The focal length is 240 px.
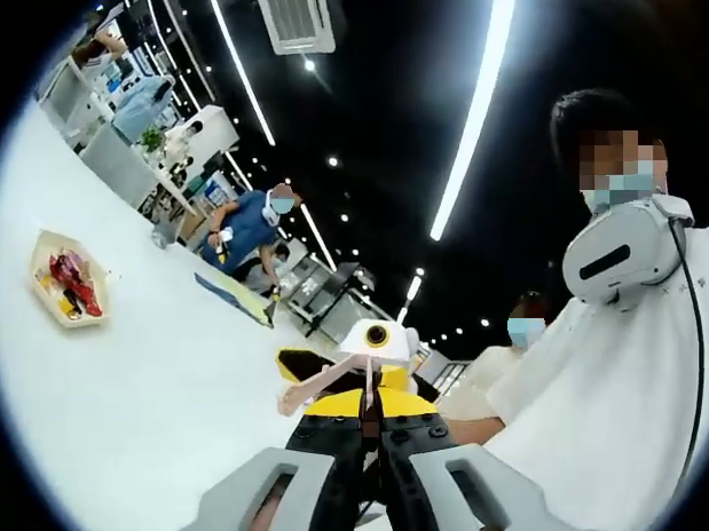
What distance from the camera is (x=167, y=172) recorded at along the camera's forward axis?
2.650 m

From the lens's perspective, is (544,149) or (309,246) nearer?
(544,149)

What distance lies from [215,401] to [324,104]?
350.9cm

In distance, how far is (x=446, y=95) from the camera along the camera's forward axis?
1.757 meters

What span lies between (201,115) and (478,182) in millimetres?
5987

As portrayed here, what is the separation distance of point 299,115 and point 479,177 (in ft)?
9.447

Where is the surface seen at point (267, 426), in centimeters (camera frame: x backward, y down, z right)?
(-42.4, 35.0, -19.7)

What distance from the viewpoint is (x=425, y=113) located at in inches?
82.10

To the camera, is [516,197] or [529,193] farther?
[516,197]

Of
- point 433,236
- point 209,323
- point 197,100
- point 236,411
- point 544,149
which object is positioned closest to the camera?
point 236,411

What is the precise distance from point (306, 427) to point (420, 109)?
106.48 inches

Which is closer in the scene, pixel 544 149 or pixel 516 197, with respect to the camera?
pixel 544 149

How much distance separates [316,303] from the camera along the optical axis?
5.953 m

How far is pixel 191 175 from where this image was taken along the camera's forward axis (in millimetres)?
4244

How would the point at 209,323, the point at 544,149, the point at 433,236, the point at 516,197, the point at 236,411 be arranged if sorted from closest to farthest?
the point at 236,411, the point at 209,323, the point at 544,149, the point at 516,197, the point at 433,236

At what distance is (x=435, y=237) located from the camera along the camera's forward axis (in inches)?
112.02

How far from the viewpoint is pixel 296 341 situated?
4.976ft

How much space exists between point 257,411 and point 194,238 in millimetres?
4511

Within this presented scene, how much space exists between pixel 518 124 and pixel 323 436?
92.12 inches

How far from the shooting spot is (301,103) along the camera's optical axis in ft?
9.990

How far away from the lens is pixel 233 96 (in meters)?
3.873

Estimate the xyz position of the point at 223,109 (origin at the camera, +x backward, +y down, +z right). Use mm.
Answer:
(-4265, -3731, -3124)

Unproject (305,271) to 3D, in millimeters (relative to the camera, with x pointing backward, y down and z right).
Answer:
(-6268, 160, -1288)
